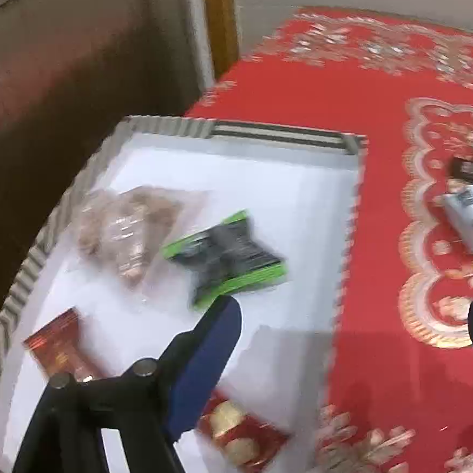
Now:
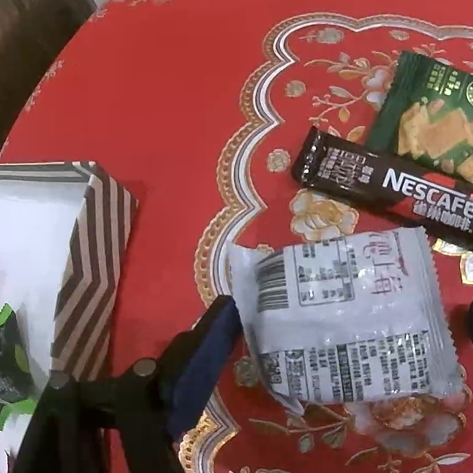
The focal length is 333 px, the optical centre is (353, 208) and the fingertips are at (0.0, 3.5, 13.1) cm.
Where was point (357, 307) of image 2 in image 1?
out of view
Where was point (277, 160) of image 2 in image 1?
[435, 164]
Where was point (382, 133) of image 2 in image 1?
out of view
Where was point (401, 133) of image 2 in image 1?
out of view
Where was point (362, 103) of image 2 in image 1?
[467, 145]
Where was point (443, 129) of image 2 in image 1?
out of view
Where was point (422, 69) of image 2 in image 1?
out of view
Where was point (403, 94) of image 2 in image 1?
out of view
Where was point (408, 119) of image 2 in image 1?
out of view
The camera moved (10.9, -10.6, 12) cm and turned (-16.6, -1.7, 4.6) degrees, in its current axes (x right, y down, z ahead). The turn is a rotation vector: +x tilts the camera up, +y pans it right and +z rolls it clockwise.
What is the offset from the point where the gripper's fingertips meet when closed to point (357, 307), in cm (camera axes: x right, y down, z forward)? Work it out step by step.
Same point in image 1: out of view, so can't triangulate
Depth ≈ 9.8 cm
Right of the camera = (x - centre x) · depth / focal length = (357 - 353) · 9.8 / 333 = 0.1 cm
Down from the camera = (y - centre y) · depth / focal length = (307 - 208) · 9.8 / 333 = 2.9 cm
Offset = (right, down, depth) - fingertips = (0.1, 2.9, 9.8) - (0.0, 3.5, 13.1) = (0.1, -0.6, -3.3) cm
Is that point where the fingertips would close? maybe
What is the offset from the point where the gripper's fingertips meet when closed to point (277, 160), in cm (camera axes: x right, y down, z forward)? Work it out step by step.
Same point in image 1: (435, 164)
Lens distortion: small
Corrected for the turn = (435, 164) rotated by (16.6, 1.7, -4.6) degrees = (445, 50)
Shift in x = 445 - 277 = 168 px
Pixels from centre = 445 - 353 = 92 px
Depth = (focal length · move right - pixels from centre · move ahead) / shift = (333 · 10.9 - 92 · 12) / 168 = (3629.7 - 1104) / 168 = 2525.7 / 168 = 15.0 cm
Right of the camera = (x - centre x) · depth / focal length = (277 - 353) · 15.0 / 333 = -3.4 cm
Down from the camera = (y - centre y) · depth / focal length = (160 - 208) · 15.0 / 333 = -2.2 cm
Offset = (right, down, depth) - fingertips = (-3.4, -2.2, 15.0) - (0.0, 3.5, 13.1) = (-3.4, -5.7, 1.9) cm
Is that point where the fingertips would close? no
